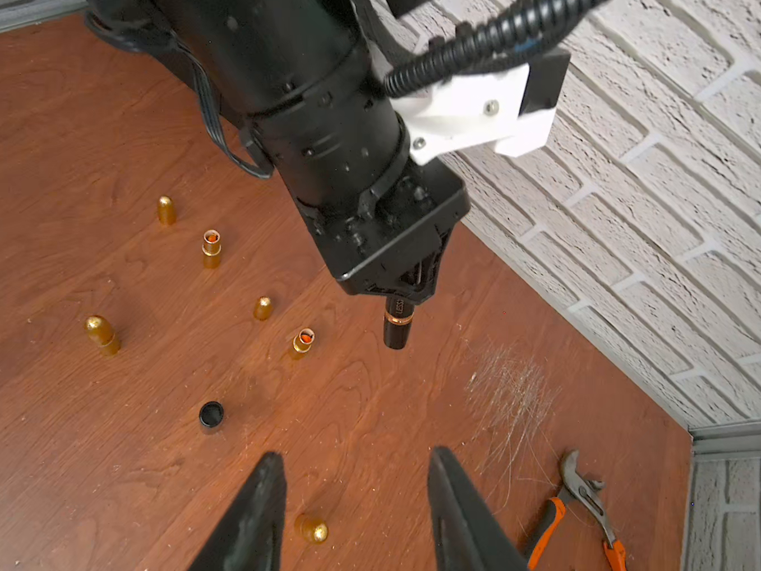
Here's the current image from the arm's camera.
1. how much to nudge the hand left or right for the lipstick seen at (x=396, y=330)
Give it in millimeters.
right 21 millimeters
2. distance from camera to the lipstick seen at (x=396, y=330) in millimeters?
273 millimeters
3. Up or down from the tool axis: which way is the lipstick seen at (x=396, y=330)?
down
